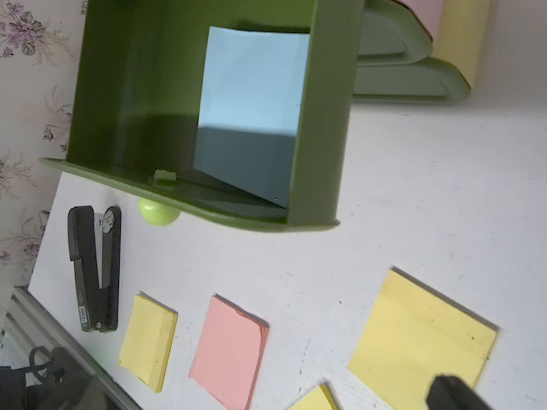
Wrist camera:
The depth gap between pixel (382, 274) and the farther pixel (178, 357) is 12.1 cm.
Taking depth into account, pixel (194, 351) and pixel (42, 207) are 48.5 cm apart.
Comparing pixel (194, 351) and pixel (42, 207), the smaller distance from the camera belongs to pixel (194, 351).
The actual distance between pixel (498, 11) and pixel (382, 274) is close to 19.6 cm.
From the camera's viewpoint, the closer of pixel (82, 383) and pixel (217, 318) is pixel (82, 383).
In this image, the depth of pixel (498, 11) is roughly 29.4 cm.
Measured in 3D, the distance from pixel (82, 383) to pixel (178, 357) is 36.9 cm.
